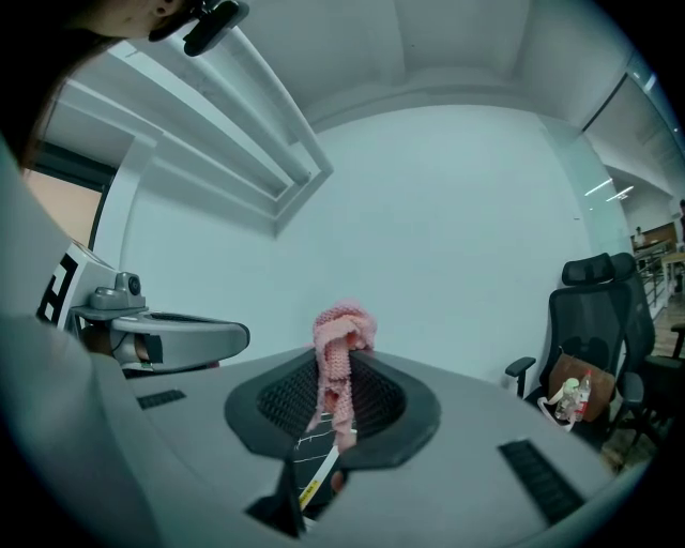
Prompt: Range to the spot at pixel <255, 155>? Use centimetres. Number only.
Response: 92.0

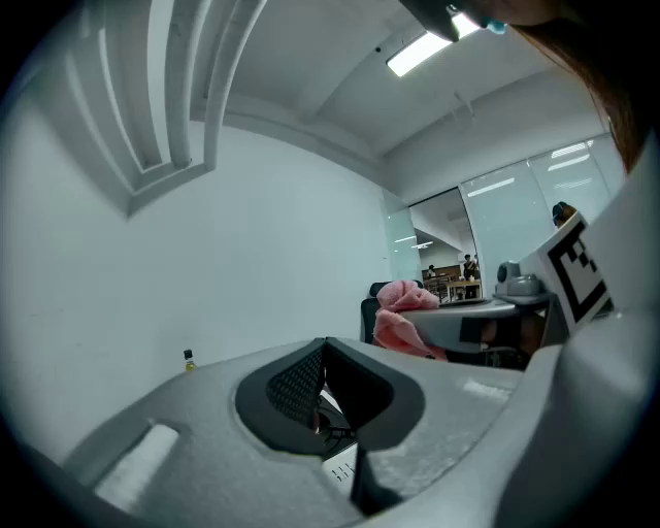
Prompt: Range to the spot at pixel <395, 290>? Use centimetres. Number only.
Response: 15.9

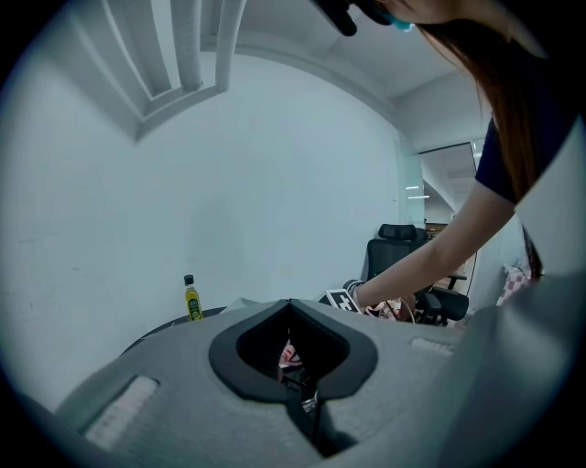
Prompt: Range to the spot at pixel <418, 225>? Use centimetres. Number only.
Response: 174.3

